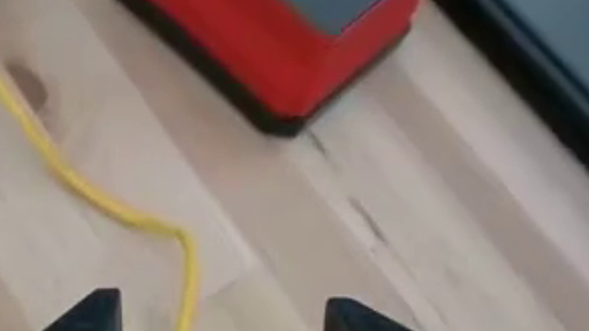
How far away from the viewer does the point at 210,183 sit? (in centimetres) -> 26.4 centimetres.
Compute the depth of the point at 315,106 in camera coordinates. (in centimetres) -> 28.9 centimetres.
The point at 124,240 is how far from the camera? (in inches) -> 9.3 inches.
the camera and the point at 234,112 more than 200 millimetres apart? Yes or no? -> Yes.
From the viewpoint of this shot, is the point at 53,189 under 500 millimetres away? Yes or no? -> Yes.
